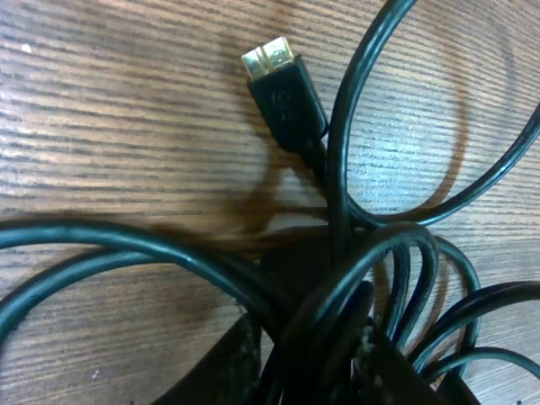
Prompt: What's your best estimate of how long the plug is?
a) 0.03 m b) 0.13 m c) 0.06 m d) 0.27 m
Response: a)

